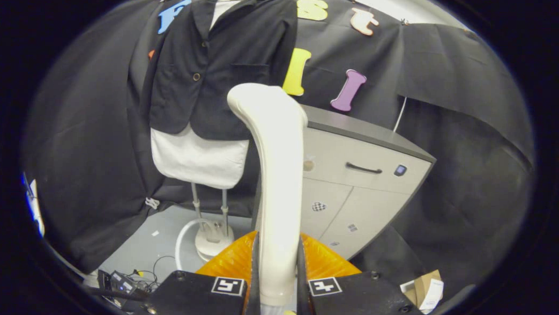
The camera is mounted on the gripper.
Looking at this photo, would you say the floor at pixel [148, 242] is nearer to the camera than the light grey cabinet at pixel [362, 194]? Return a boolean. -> False
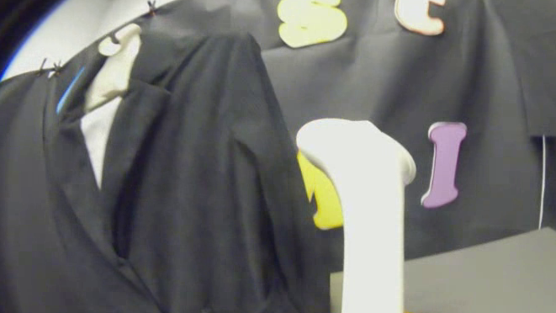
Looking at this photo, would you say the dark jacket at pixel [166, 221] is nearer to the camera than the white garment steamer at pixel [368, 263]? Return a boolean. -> False
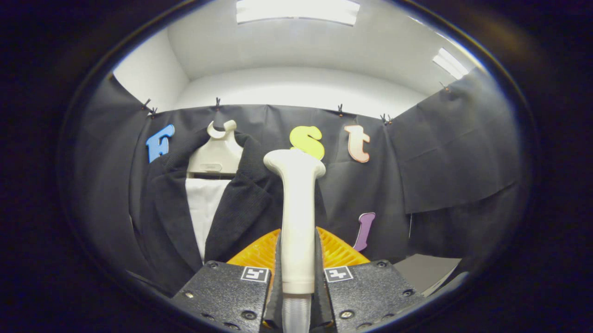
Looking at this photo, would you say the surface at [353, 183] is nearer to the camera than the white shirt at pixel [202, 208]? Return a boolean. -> False
